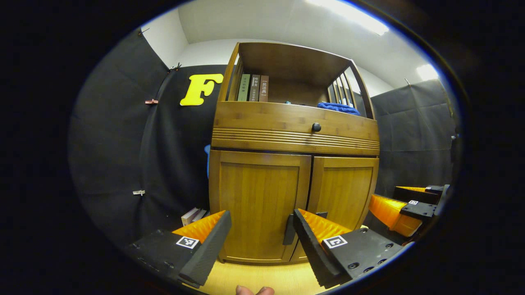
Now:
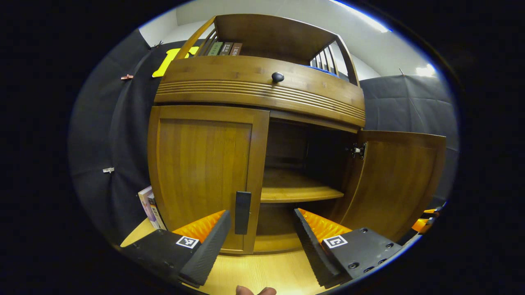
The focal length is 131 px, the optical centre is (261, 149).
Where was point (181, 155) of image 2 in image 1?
[243, 191]
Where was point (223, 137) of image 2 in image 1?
[278, 177]
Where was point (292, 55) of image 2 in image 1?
[312, 84]
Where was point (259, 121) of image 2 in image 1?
[304, 164]
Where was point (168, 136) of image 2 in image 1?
[230, 176]
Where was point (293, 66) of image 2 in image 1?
[325, 112]
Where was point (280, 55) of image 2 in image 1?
[300, 84]
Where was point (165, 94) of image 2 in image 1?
[223, 140]
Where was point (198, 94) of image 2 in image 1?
[254, 142]
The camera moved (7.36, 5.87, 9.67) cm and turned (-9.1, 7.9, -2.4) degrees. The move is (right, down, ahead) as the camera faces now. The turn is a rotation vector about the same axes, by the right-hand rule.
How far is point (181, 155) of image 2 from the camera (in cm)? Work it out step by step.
Same point in image 1: (243, 191)
Lens distortion: too large to triangulate
Estimated depth ≈ 24.9 cm
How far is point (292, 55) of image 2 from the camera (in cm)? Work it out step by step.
Same point in image 1: (312, 84)
Lens distortion: too large to triangulate
Estimated depth ≈ 61.8 cm
